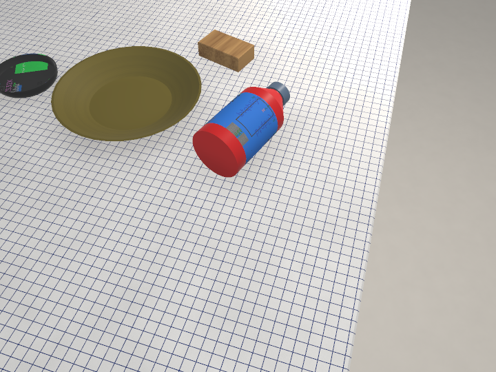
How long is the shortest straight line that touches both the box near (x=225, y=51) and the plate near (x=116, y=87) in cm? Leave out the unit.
4.0
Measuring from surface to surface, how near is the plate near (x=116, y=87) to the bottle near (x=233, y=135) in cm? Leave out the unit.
4.0
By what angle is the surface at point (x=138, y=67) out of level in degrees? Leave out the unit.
25
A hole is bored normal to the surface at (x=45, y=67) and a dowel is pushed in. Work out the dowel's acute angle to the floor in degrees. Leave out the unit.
89
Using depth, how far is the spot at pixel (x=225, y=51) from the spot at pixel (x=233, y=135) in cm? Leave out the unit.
20.4
